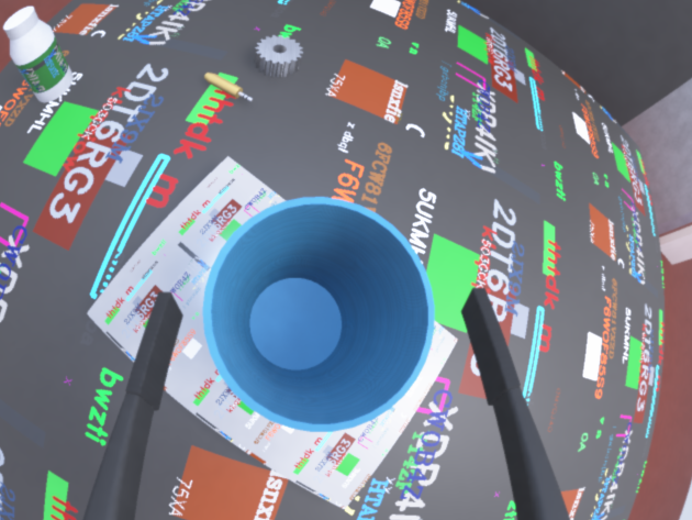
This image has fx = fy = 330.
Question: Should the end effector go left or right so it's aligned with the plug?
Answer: left

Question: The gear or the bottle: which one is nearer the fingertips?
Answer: the gear

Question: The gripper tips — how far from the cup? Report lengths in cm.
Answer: approximately 9.4 cm

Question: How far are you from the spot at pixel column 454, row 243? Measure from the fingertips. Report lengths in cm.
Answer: approximately 19.0 cm

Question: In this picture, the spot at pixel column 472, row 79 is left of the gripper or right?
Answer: right

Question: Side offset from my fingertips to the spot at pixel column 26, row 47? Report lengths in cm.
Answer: left: 23.8 cm

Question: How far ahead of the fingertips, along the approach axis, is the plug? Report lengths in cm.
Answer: approximately 20.8 cm

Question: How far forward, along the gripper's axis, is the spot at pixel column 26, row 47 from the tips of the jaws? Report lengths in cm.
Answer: approximately 16.3 cm

